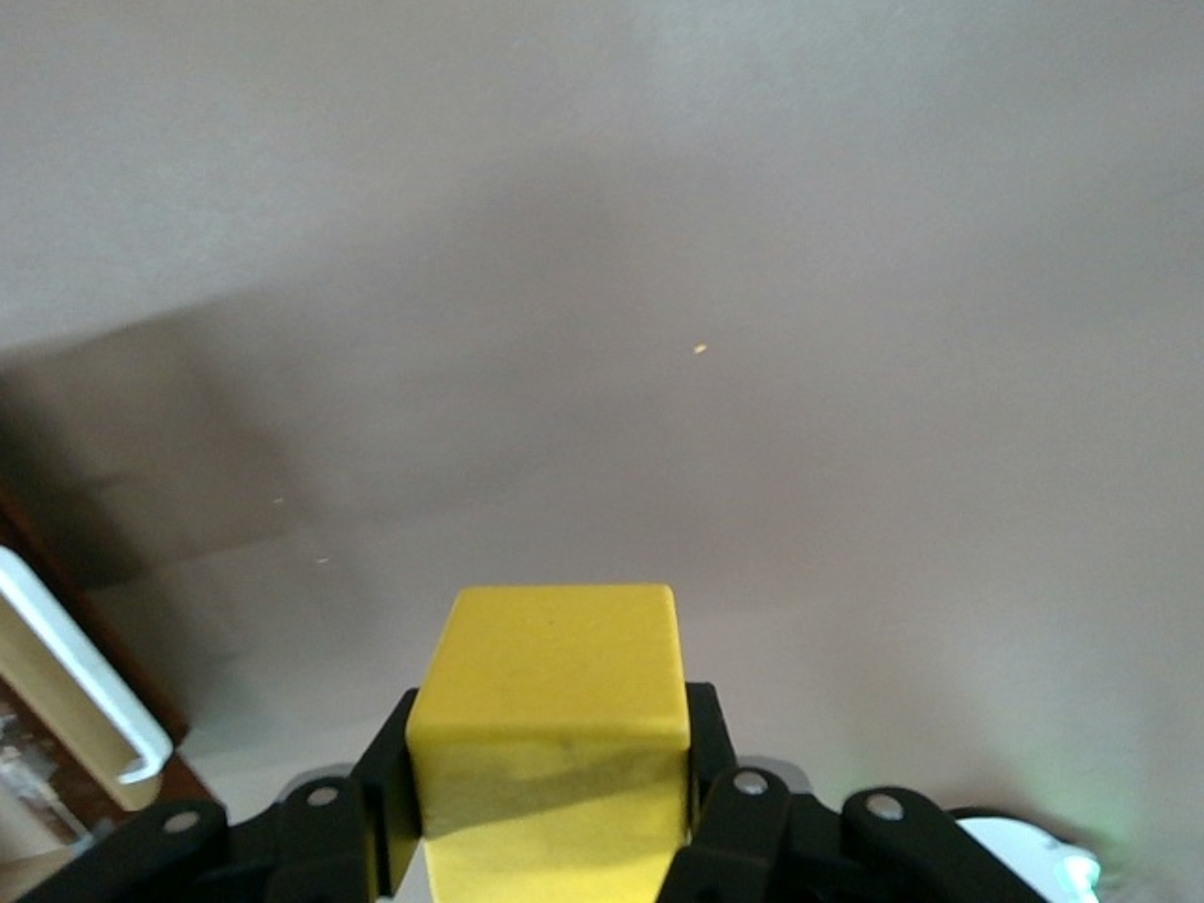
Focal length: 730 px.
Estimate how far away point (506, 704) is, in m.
0.133
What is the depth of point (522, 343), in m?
0.446
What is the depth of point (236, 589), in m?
0.549
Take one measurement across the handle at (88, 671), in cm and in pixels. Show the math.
Real span ≈ 15.0 cm
Opposite edges: (14, 553), (153, 774)
Span in the image = √((153 − 14)² + (774 − 553)²) = 261 px
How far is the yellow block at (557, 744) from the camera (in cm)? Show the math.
Real span ≈ 5.0 cm
Opposite edges: (409, 744), (687, 744)
Span in the image = 687 − 409 = 278 px
Depth = focal length × real span / span in the image = 730 × 5.0 / 278 = 13.1 cm
